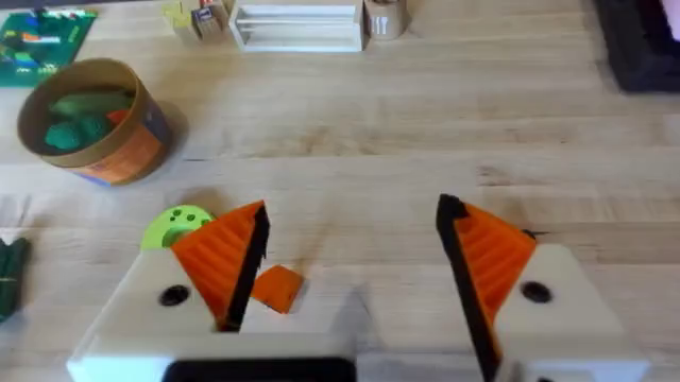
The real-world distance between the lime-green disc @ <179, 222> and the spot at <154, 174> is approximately 9.2 cm.
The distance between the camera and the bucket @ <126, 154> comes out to 44.7 cm.
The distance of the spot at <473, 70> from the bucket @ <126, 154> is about 44.6 cm.
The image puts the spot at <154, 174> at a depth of 49.1 cm.
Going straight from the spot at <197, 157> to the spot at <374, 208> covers 23.6 cm.
